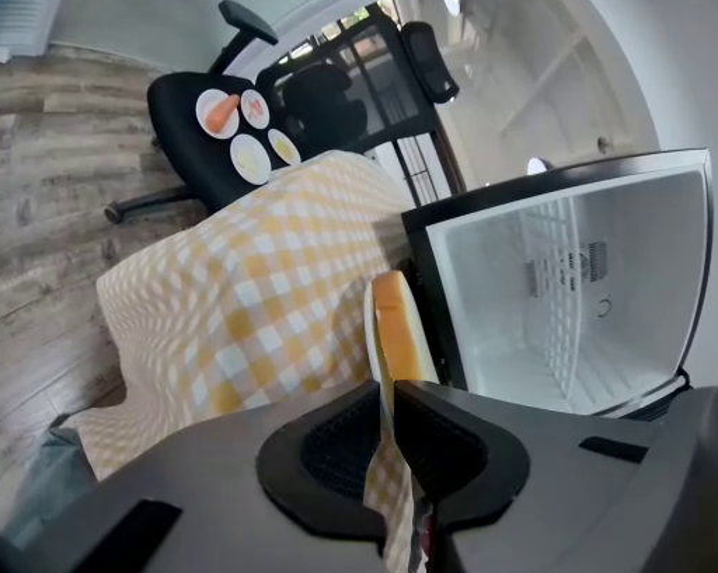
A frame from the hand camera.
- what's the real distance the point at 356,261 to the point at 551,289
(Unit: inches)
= 13.3
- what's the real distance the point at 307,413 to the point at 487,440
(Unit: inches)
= 2.4
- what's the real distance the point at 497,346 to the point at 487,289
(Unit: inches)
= 6.1
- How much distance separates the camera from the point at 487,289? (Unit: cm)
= 39.3
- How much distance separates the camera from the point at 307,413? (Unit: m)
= 0.072
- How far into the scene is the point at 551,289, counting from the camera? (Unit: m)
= 0.273
